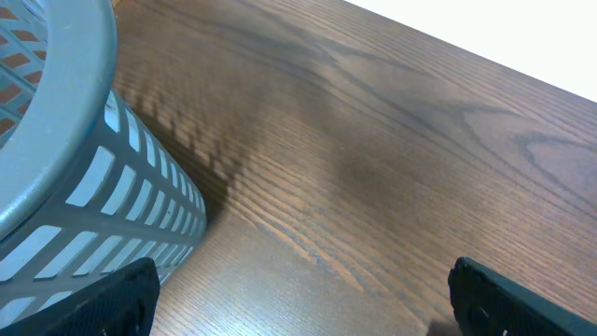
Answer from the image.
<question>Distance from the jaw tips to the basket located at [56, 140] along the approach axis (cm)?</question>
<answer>The gripper's remaining advance to be level with the basket located at [56, 140] is 2.3 centimeters.</answer>
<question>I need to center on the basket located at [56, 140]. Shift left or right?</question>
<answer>With the gripper as reference, the basket located at [56, 140] sits to the left.</answer>
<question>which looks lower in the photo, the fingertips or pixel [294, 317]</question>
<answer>Pixel [294, 317] is lower in the photo.</answer>
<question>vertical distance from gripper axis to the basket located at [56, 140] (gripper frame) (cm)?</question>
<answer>The gripper's vertical error to the basket located at [56, 140], expressed in its own frame, is 3.7 centimeters up.</answer>
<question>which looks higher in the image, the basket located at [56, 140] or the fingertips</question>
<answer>The basket located at [56, 140] is higher in the image.</answer>
